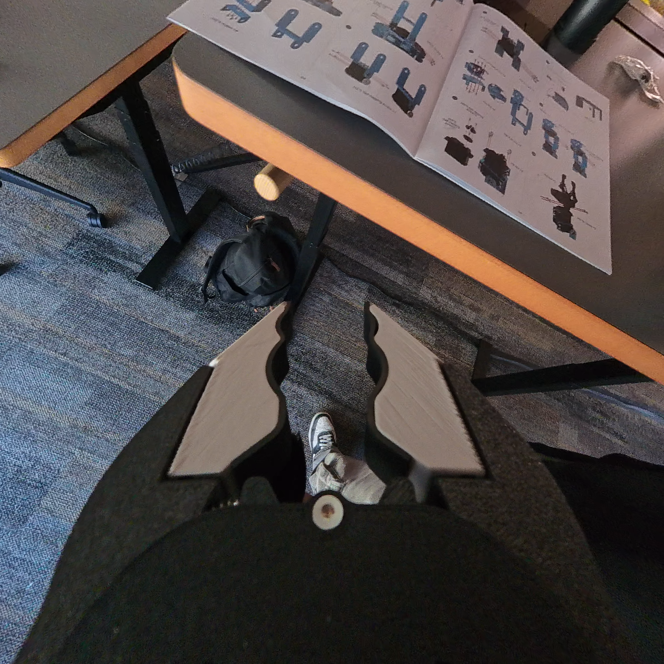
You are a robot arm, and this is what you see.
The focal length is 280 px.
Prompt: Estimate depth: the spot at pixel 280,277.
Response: Roughly 39.7 inches

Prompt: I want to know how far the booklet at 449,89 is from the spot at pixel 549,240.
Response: Roughly 6.7 inches

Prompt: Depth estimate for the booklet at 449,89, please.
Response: Roughly 10.4 inches

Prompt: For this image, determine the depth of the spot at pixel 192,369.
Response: Roughly 44.5 inches

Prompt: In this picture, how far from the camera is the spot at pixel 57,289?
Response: Roughly 42.6 inches

